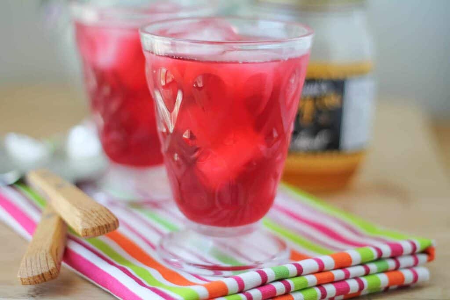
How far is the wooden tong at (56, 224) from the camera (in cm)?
60.2
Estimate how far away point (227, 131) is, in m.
0.596
